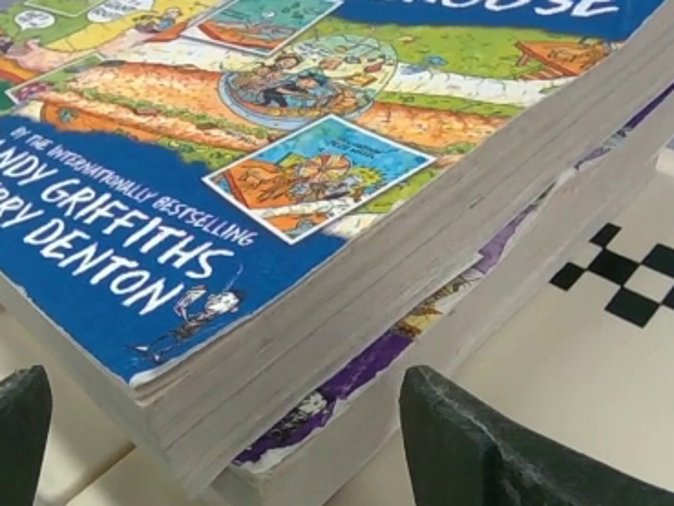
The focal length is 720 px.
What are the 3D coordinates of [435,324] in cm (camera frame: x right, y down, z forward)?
(2.2, 1.7, 17.0)

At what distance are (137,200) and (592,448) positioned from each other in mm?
135

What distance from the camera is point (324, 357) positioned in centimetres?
14.6

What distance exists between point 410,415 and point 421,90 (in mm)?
80

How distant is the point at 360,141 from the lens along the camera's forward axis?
16.4 centimetres

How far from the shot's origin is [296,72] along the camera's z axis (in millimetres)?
197

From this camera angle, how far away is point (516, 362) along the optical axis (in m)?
0.218

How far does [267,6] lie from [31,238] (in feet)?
0.402

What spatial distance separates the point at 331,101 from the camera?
181 mm

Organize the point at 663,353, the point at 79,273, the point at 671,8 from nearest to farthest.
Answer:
the point at 79,273, the point at 671,8, the point at 663,353

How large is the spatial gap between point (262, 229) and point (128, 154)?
52 millimetres

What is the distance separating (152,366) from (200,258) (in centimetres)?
2.8

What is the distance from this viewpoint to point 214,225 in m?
0.146

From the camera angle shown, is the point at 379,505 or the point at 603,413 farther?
the point at 603,413

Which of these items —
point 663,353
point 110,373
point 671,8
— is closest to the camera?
point 110,373

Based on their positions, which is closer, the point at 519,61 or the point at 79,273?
the point at 79,273

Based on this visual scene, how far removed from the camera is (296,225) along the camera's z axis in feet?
0.468

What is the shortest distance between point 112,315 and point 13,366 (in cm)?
11.3

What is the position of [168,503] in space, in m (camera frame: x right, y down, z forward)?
(-0.044, 0.066, 0.183)

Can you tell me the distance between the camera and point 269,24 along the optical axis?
0.224 metres

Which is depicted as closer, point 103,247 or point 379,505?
point 103,247

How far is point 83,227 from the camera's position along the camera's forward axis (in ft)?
0.500

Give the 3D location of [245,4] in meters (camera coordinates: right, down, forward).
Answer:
(-0.031, -0.083, 0.241)
